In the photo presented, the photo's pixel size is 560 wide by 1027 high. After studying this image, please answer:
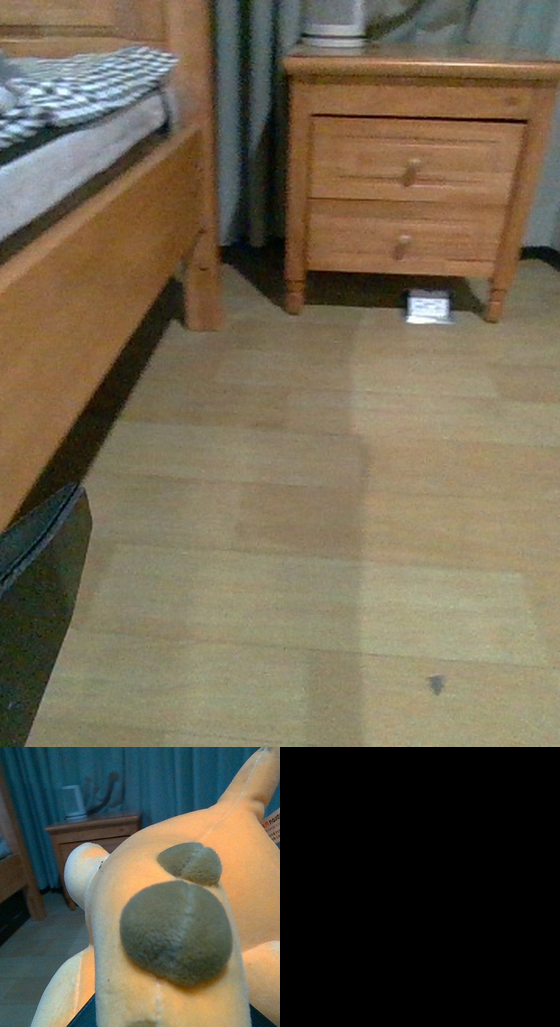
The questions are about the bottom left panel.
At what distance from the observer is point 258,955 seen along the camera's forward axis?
107 mm

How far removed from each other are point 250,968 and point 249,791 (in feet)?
0.35

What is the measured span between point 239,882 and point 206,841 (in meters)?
0.03

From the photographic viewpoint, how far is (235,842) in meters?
0.12

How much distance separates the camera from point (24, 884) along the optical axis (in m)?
1.17

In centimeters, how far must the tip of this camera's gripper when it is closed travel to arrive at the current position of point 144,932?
5.3

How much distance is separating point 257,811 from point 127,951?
0.433ft

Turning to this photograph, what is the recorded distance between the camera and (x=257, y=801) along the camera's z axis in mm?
144

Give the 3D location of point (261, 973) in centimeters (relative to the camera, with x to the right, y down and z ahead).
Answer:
(5.4, 3.8, 10.2)

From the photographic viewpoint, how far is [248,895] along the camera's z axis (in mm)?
116

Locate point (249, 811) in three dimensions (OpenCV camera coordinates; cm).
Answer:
(6.6, -4.5, 14.1)

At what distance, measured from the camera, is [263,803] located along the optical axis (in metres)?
0.15

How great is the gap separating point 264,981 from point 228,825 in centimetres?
8.1

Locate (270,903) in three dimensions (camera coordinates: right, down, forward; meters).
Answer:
(0.066, 0.008, 0.119)

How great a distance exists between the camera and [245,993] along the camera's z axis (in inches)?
3.06

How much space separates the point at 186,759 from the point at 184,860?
1.30 m

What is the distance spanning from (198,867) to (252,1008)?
50mm

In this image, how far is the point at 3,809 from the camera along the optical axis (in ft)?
3.51

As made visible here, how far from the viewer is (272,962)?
0.10 meters
